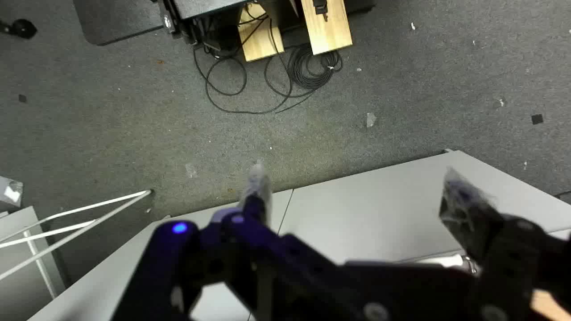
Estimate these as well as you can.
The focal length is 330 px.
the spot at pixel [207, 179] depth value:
141cm
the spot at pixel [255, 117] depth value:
133cm
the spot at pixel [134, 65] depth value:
137cm
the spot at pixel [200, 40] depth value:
65cm
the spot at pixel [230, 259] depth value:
12cm
